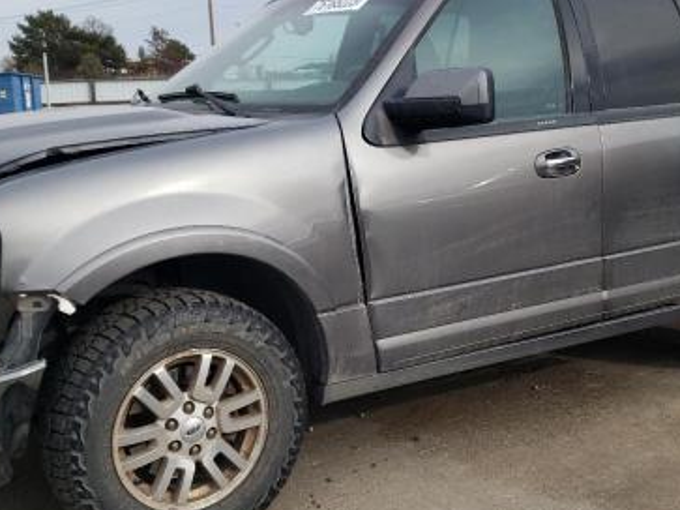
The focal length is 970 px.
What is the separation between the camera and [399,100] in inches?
135

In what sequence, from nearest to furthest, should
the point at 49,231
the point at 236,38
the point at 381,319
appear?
1. the point at 49,231
2. the point at 381,319
3. the point at 236,38

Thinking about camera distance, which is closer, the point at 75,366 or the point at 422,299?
the point at 75,366

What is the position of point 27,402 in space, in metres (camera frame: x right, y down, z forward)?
(-0.93, 0.44, 2.88)

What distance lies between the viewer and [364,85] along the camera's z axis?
350 cm

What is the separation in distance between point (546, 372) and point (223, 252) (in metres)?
2.40

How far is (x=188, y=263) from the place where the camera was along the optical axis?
3322 millimetres

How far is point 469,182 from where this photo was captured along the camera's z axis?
360 cm

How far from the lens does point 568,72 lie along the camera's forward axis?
3980 mm

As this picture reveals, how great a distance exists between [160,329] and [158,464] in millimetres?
450

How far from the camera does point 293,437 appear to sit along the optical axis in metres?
3.32

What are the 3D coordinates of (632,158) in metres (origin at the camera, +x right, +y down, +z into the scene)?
(1.22, -0.40, 4.06)

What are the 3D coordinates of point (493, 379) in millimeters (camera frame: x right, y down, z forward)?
(766, 622, 4837)

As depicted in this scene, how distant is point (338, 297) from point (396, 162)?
0.53m

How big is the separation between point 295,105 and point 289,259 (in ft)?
2.26

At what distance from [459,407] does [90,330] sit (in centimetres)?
202

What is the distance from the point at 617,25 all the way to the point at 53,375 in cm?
275

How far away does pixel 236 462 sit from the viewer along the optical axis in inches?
127

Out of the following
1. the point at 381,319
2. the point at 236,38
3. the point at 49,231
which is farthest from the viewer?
the point at 236,38

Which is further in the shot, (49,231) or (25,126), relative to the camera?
(25,126)

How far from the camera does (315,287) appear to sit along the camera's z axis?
3329 mm

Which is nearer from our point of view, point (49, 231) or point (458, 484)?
point (49, 231)

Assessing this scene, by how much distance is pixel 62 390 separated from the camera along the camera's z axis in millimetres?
2940
